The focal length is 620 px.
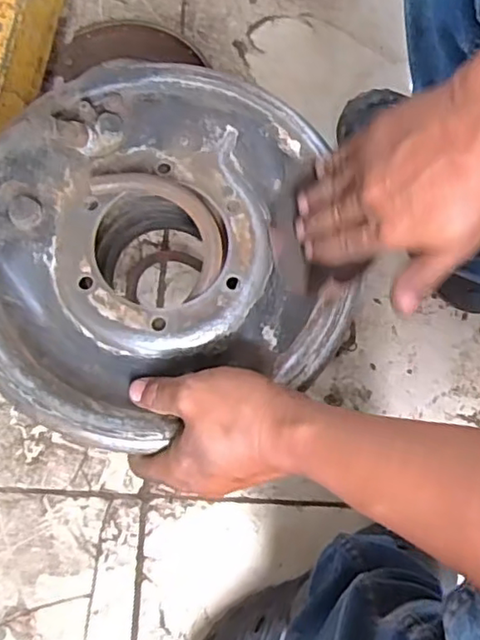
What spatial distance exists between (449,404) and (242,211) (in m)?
0.370

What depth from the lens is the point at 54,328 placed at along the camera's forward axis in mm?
430

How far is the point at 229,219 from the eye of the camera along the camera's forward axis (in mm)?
427

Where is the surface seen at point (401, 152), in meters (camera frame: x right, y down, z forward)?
(0.088, -0.092, 0.330)

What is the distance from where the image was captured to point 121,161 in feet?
1.431

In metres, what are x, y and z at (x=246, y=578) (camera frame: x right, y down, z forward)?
(0.008, 0.269, 0.657)

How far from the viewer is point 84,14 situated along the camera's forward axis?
788 mm

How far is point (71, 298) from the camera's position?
41.3 cm

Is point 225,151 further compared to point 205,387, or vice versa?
point 225,151

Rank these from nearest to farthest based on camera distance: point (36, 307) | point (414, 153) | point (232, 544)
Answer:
1. point (414, 153)
2. point (36, 307)
3. point (232, 544)

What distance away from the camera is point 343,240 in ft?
1.285

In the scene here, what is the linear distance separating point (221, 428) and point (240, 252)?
0.129 m

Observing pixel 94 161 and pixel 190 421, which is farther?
pixel 94 161

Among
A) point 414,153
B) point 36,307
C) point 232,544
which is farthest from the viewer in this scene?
point 232,544

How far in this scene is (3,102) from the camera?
60.3 centimetres

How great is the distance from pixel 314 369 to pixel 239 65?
0.509 metres

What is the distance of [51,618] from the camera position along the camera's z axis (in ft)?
2.200

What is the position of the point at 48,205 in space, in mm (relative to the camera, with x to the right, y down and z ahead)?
(-131, -79, 428)

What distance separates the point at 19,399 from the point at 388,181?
25.5cm

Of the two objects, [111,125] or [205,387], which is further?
[111,125]

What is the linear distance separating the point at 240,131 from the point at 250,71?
351 millimetres

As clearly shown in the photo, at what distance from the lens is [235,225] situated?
1.399 ft

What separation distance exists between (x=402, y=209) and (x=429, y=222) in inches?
0.66
